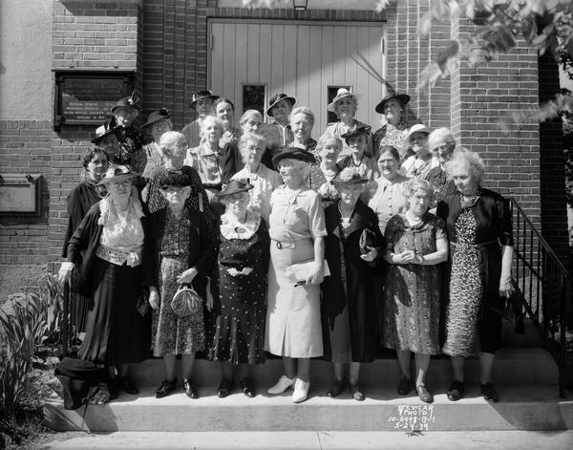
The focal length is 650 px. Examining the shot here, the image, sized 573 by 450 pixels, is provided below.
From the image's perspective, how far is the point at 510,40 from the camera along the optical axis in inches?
101

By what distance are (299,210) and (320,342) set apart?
101 cm

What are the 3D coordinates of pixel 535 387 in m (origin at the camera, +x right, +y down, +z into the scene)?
(2.06, 1.35, 5.41)

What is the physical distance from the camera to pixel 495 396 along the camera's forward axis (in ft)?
16.3

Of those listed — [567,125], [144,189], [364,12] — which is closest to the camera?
[144,189]

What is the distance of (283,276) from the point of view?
4.93 metres

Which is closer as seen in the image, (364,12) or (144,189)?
(144,189)

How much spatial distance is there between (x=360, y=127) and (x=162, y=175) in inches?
75.2

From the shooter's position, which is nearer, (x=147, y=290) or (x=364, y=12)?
(x=147, y=290)

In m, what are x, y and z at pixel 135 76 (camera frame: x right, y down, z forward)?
(-1.72, -1.68, 7.43)

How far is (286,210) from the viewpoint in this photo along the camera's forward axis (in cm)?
491

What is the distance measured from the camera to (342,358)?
16.2 feet

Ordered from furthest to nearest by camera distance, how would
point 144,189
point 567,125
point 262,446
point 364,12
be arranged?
point 567,125, point 364,12, point 144,189, point 262,446

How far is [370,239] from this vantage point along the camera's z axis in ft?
16.1

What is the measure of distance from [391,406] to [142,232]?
2287mm

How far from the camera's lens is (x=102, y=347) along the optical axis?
15.9ft

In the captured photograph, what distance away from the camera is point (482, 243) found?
16.3 feet

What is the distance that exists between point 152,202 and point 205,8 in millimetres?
3652

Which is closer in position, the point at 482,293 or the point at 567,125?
the point at 482,293

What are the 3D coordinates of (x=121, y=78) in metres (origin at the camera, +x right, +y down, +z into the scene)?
(-1.86, -1.65, 7.37)

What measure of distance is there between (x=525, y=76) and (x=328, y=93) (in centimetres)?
231

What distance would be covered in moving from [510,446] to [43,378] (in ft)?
12.2

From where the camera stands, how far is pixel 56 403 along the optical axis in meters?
4.93
